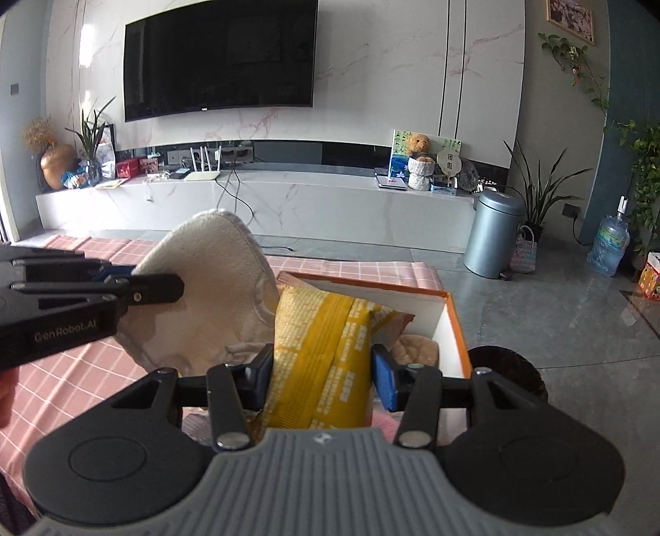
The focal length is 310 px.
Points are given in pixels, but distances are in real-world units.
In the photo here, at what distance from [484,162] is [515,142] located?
248 millimetres

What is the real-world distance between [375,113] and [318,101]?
0.986 feet

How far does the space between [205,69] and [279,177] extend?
0.738m

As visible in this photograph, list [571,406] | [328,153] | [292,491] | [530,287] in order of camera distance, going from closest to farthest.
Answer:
1. [292,491]
2. [571,406]
3. [530,287]
4. [328,153]

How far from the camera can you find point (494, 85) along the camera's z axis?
1233mm

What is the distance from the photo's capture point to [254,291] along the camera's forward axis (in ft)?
0.687

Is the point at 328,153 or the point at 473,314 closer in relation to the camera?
the point at 473,314

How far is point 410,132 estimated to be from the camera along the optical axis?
1448 mm

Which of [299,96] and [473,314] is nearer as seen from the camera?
[473,314]

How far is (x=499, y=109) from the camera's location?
4.259 feet

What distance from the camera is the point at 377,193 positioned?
141.3 centimetres

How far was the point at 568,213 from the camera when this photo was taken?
1554 millimetres

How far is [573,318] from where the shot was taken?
1.086 metres

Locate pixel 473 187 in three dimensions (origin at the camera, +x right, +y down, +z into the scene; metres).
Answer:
(0.784, -0.476, 1.474)

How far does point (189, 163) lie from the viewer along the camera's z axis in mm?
1603

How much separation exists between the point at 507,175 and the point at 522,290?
0.695 meters

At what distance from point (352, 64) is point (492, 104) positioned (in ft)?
2.534

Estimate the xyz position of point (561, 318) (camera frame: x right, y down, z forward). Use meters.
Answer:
(1.056, 0.190, 1.087)

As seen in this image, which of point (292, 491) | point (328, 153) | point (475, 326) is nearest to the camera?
point (292, 491)

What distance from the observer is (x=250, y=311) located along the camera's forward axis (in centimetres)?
20.6

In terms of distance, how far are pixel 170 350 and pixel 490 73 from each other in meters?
1.801

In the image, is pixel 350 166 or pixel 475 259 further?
pixel 350 166

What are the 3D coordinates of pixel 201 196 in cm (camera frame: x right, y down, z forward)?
(-65.3, -41.8, 148.0)
